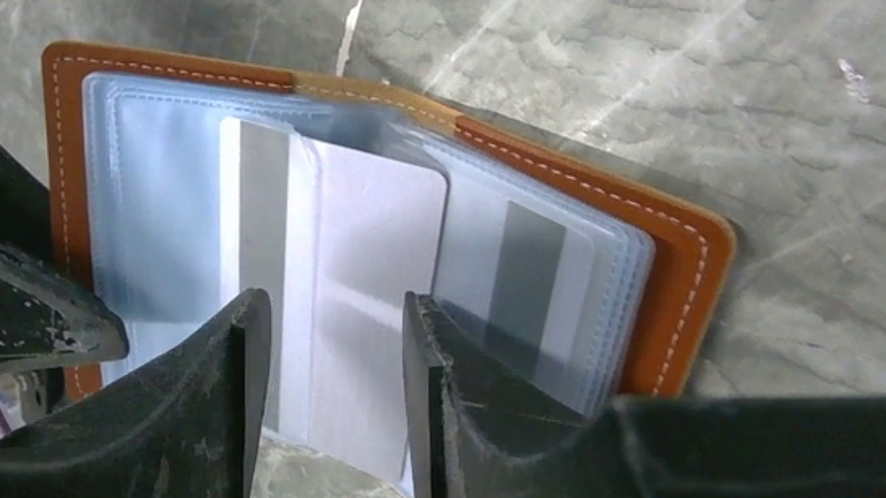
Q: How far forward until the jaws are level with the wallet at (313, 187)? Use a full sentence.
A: Along where the gripper points, the separation between its tips and the wallet at (313, 187) is 2.6 centimetres.
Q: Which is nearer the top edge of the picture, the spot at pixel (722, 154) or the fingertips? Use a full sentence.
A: The spot at pixel (722, 154) is nearer the top of the picture than the fingertips.
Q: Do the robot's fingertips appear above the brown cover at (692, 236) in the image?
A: No.
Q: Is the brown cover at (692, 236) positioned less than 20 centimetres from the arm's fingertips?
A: Yes.
